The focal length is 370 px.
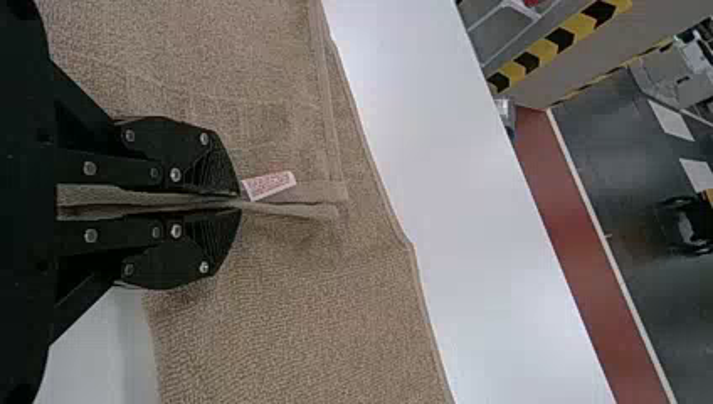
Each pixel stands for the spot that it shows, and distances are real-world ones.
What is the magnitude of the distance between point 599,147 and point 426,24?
11.790 feet

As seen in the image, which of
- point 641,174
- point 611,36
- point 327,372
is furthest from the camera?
point 641,174

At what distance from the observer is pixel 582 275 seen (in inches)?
90.25

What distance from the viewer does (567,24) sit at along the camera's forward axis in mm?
1828

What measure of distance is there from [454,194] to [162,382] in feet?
0.892

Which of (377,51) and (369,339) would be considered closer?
(369,339)

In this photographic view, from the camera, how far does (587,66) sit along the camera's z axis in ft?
7.144

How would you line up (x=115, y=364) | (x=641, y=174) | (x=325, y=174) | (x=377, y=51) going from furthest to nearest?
(x=641, y=174) → (x=377, y=51) → (x=325, y=174) → (x=115, y=364)

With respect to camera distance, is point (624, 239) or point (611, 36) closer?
point (611, 36)

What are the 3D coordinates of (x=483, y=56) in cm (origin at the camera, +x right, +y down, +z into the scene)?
(73.3, -86.9, 219.3)

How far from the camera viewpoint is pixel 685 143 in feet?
19.023

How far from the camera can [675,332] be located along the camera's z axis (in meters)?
2.825

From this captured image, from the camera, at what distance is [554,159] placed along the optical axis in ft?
8.641

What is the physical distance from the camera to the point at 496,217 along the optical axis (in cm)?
37.5

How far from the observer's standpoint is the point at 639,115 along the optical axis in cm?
475.6

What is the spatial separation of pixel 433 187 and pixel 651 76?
6814 millimetres

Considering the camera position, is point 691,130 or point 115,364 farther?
point 691,130

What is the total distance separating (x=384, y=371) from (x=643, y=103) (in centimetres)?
643.2

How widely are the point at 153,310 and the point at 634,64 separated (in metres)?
6.984

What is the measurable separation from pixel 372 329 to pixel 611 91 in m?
5.184

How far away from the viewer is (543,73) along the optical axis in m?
2.152

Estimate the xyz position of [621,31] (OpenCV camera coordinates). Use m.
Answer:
(1.361, -0.889, 1.898)

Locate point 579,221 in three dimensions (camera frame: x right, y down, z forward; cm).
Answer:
(151.0, 14.5, 252.2)
